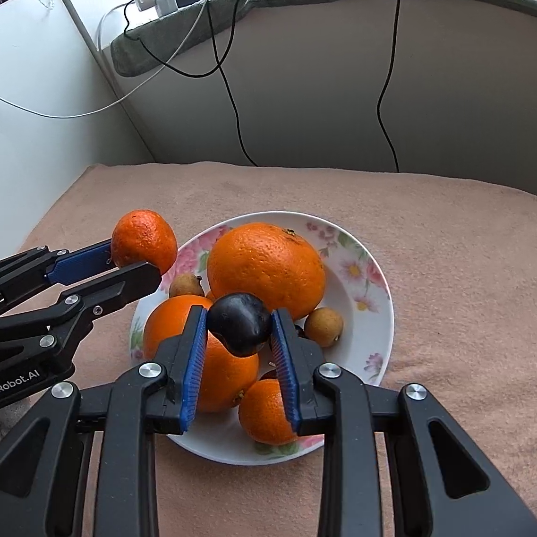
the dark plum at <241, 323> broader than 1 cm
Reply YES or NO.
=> YES
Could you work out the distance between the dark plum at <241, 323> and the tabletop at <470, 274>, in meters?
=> 0.180 m
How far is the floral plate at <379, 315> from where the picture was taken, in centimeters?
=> 14.9 cm
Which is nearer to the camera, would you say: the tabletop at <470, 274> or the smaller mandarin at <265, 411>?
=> The smaller mandarin
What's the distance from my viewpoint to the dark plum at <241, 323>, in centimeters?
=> 10.9 cm
